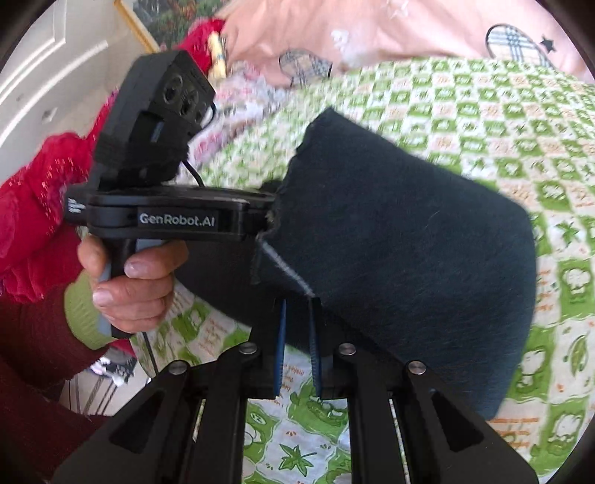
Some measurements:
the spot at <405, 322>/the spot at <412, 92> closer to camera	The spot at <405, 322>.
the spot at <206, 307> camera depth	223 mm.
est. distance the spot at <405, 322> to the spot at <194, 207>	113 mm.
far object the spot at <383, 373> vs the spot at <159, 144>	The spot at <159, 144>.
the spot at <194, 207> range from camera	83 mm.
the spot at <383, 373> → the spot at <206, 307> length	203 mm.
